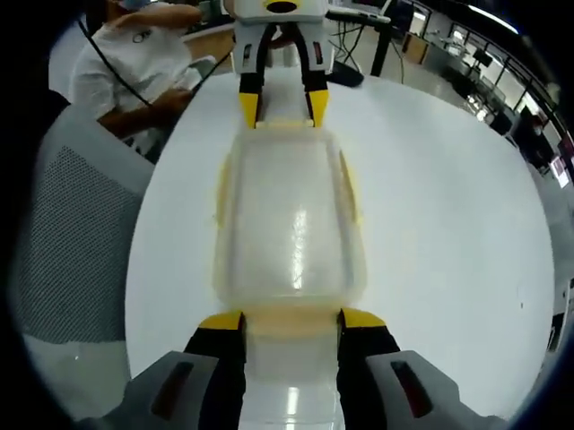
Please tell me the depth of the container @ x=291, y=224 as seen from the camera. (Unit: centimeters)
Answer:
Approximately 14.8 centimeters.
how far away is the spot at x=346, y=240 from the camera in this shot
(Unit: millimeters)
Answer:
Approximately 150 millimeters.
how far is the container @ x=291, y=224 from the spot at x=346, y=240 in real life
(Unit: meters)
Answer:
Approximately 0.047 meters.
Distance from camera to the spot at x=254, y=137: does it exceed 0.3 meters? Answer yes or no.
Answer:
No.
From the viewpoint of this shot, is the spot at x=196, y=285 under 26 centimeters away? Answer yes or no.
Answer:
Yes.
